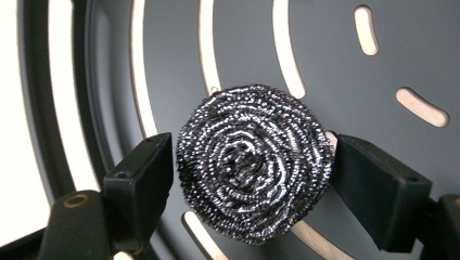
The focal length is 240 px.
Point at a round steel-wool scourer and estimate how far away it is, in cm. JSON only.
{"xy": [252, 163], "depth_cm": 7.0}
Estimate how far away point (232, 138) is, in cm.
7.1
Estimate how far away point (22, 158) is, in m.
0.141
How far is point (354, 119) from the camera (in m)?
0.115
